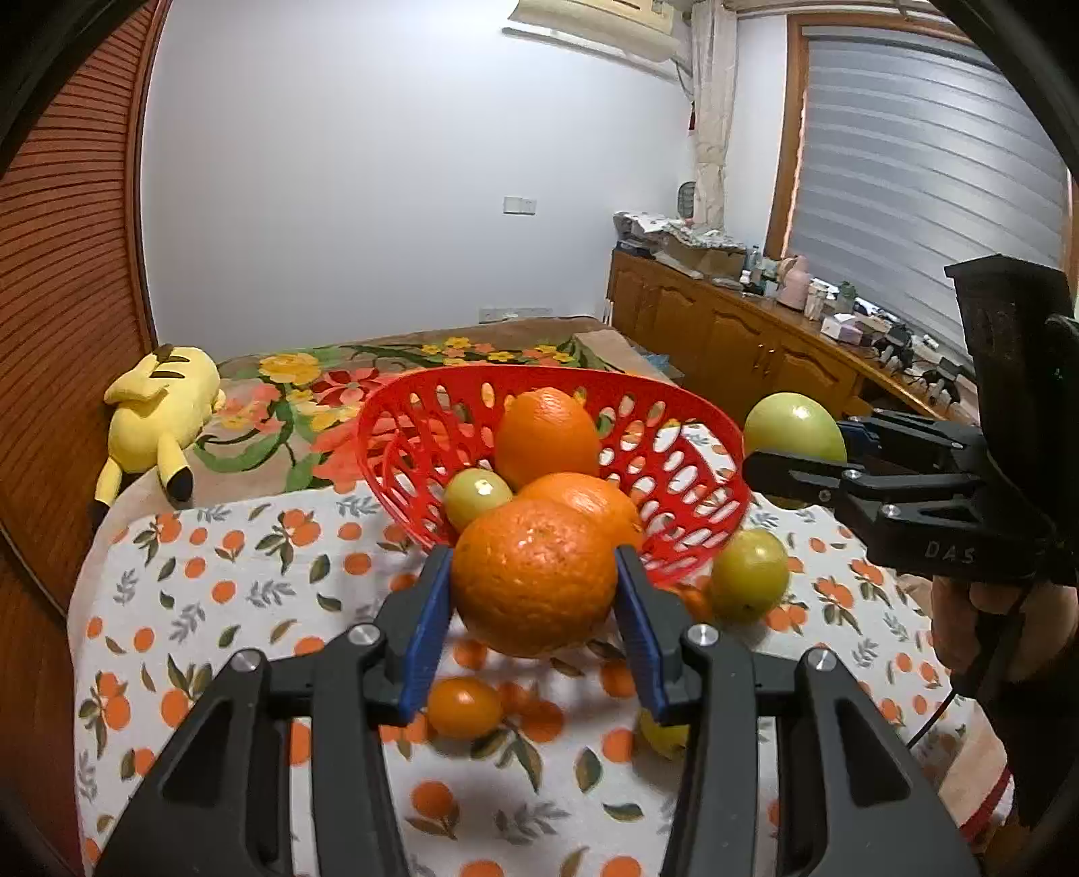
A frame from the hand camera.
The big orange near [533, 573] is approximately 44 millimeters in width.
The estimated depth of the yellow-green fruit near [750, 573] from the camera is 232 millimeters.
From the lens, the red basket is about 327 millimeters away.
